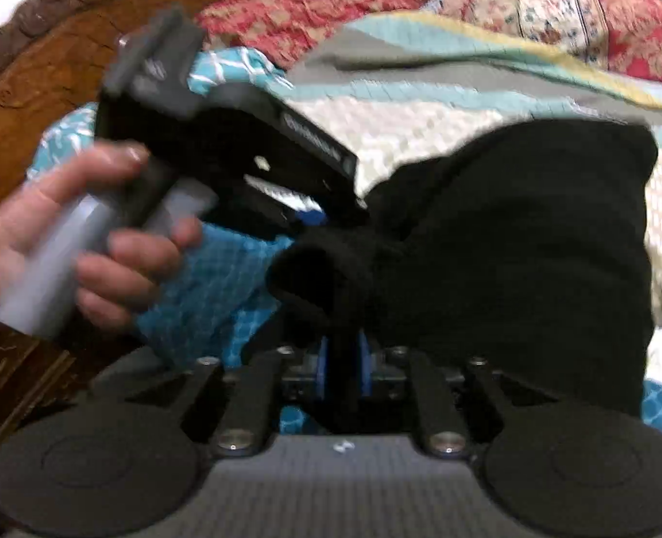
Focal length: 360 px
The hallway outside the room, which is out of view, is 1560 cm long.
In the actual world, the point at (374,179) is how far from the carved wooden headboard at (59,51)? (Unit: cm)
=> The actual distance between the point at (374,179) and the carved wooden headboard at (59,51) is close to 94 cm.
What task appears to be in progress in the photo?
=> A black cloth item is being handled on a bed with hand-held grippers.
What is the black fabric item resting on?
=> The patterned bedding
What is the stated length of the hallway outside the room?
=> 1560 cm
How far does the carved wooden headboard at (59,51) lie from the point of view of this shot? (Unit: cm)
=> In camera coordinates, the carved wooden headboard at (59,51) has a depth of 61 cm.
Which object, the point at (460,522) or the point at (334,77), has more distance to the camera?
=> Between the point at (334,77) and the point at (460,522), the one that lies farther from the camera is the point at (334,77).
Let me know the depth of the point at (601,68). (Unit: cm)
=> As far as I can tell, the point at (601,68) is 40 cm from the camera.
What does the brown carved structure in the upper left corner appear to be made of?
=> Wood
